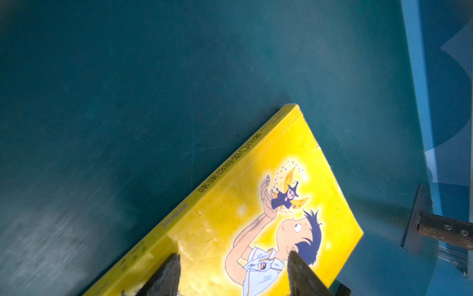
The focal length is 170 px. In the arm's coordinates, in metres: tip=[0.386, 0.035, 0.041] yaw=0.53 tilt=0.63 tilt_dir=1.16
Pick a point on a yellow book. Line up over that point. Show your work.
Yellow book: pixel (256, 218)
Going straight down, the gripper lands at: (225, 234)
Gap right in the image: about 0.024 m
Gap up in the image: about 0.004 m
Image right, in the arm's axes = (cos(yaw), sin(yaw)) = (cos(0.53), sin(0.53)) = (0.863, 0.506)
Image up, in the arm's axes = (-sin(yaw), cos(yaw)) = (-0.506, 0.863)
Move = gap right * image right + gap up * image up = 0.024 * (0.863, 0.506) + 0.004 * (-0.506, 0.863) = (0.019, 0.016) m
New position = tip + move = (0.386, 0.035) + (0.019, 0.016) = (0.405, 0.051) m
Length of the move = sqrt(0.019^2 + 0.016^2) = 0.025 m
Lined up already (within 0.02 m)? 0.025 >= 0.02, so no
